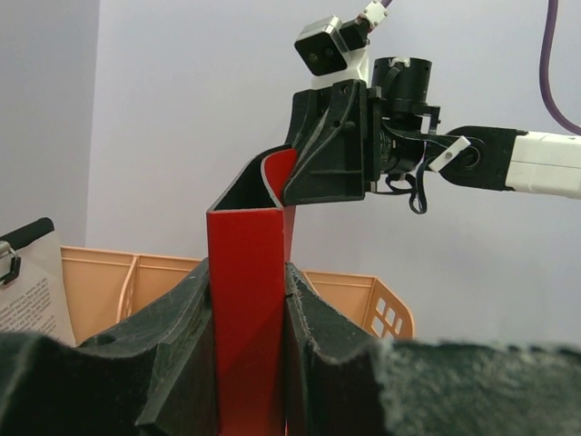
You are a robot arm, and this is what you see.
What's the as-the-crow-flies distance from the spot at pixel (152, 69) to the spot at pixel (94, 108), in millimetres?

109 millimetres

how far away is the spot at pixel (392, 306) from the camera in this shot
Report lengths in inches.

15.2 inches

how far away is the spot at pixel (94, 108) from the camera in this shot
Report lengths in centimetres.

58.7 centimetres

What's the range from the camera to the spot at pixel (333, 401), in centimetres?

4.9 centimetres

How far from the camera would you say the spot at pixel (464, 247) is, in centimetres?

66.4 centimetres

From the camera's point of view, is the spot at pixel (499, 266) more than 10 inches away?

yes

